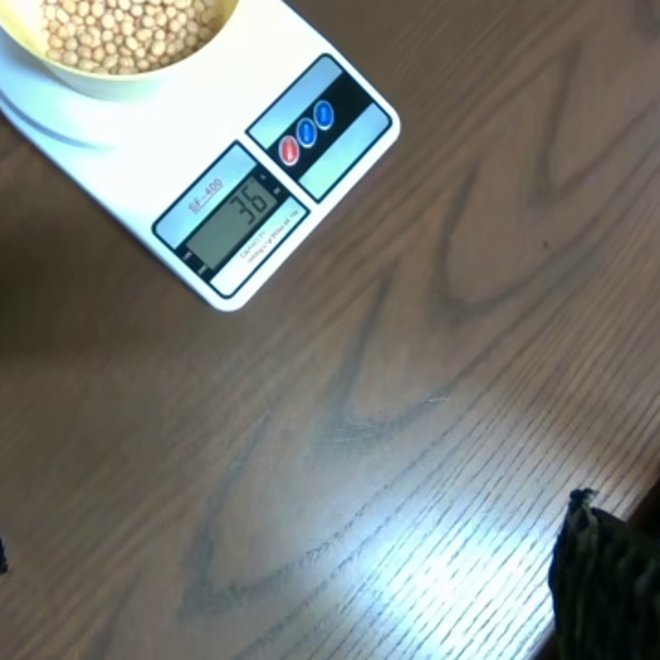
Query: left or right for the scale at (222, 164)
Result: left
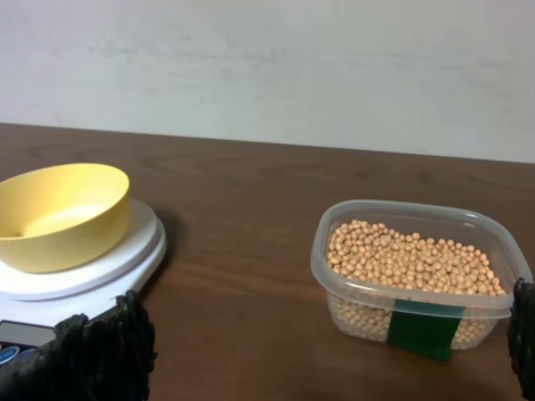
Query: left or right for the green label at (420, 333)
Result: right
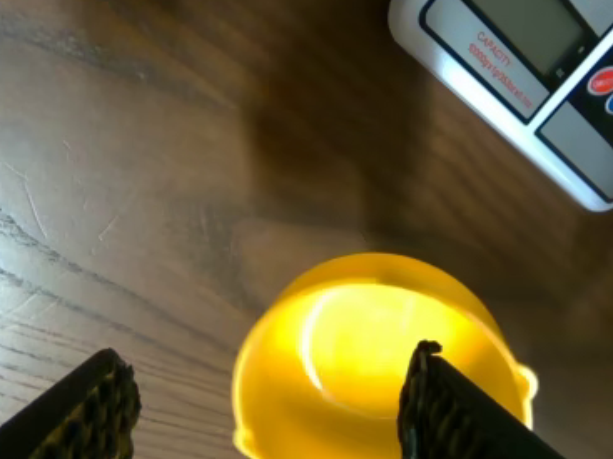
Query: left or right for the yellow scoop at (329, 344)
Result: right
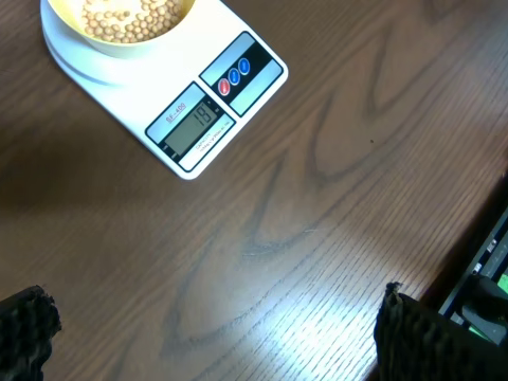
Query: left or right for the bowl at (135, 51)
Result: left
